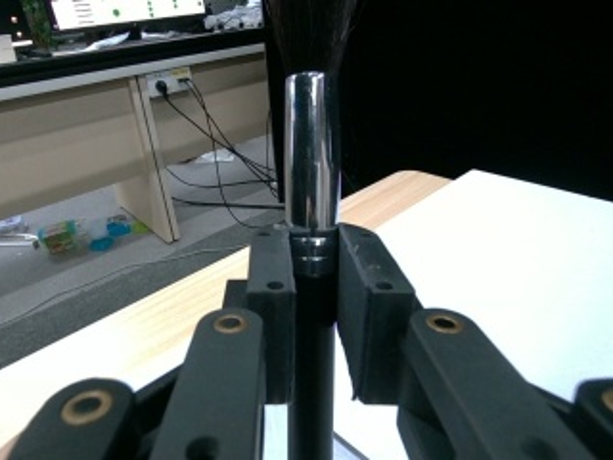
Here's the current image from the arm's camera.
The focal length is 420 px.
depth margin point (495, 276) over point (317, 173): 247 mm
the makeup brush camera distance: 98 mm
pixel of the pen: No pen in this image
